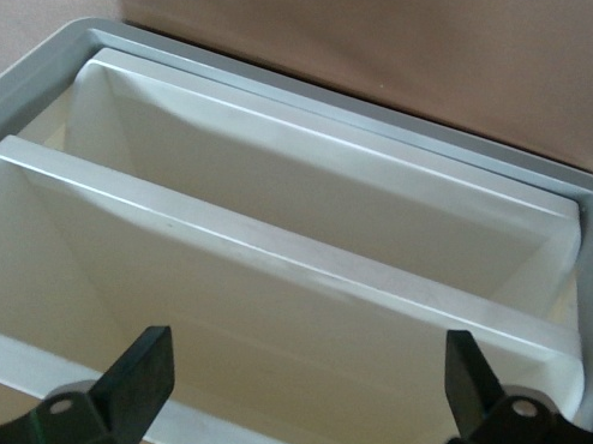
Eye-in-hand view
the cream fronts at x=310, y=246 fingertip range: 0.043m
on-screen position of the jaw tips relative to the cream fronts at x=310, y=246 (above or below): below
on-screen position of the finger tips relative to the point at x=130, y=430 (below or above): above
